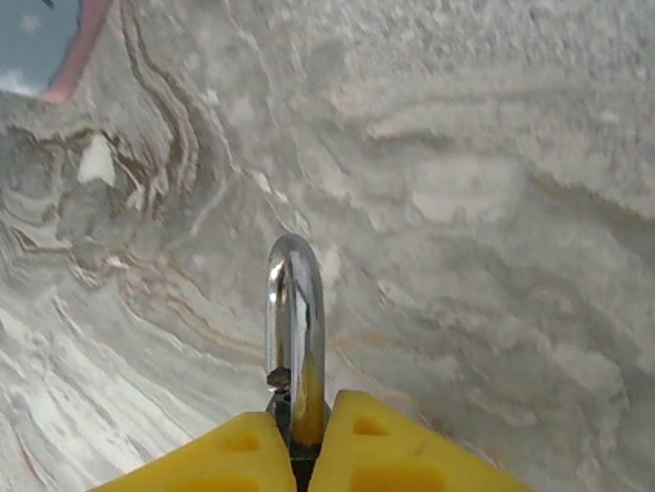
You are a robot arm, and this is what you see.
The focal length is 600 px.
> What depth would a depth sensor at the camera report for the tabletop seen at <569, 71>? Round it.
12 cm.
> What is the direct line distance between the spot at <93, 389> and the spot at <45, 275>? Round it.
5 cm.
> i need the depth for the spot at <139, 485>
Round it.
7 cm.
